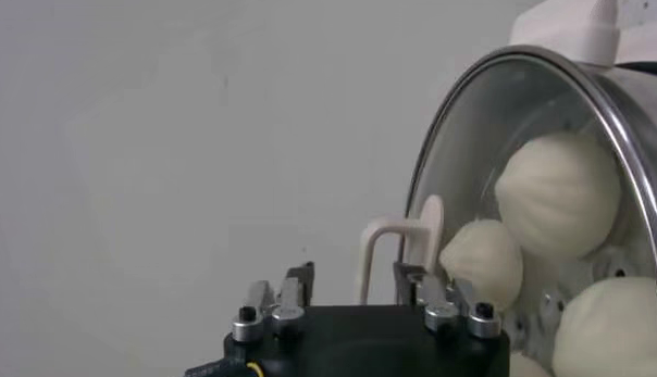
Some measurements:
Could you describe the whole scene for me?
A dark gripper with metal fittings reaches up from the bottom, close to a light-coloured handle on a round glass lid. Several pale, bun-like shapes sit behind the lid on the right. The left side is mostly a plain grey surface.

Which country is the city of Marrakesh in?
Marrakesh is in Morocco.

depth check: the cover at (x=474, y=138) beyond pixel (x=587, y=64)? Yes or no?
yes

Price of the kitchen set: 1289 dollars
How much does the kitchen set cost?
1289 dollars

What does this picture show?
It shows a robot gripper near the handle of a clear, metal-rimmed lid, with pale rounded buns visible behind the glass.

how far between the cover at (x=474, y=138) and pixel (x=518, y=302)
5.2 in

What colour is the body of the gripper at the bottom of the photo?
The body of the gripper is black.

